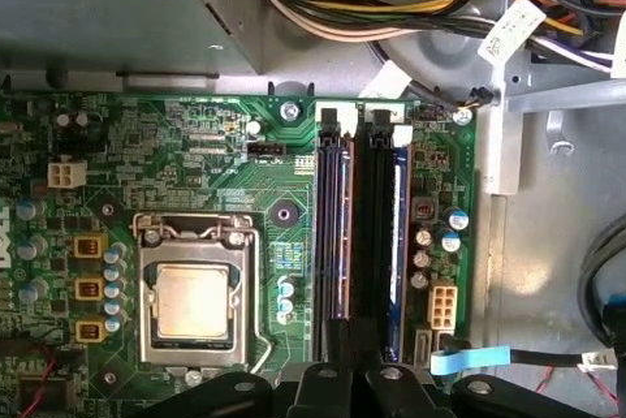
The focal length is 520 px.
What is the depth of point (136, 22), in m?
0.11
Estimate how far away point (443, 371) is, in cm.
20.4
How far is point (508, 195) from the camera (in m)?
0.24
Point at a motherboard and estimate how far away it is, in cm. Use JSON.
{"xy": [122, 249], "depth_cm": 21.9}
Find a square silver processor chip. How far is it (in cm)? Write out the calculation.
Pixel: (190, 310)
Edges: (191, 264), (191, 339)
Span in pixels = 339 - 264 = 75 px
True span: about 3.2 cm
Distance = focal length * true span / span in pixels = 520 * 3.2 / 75 = 22.2 cm
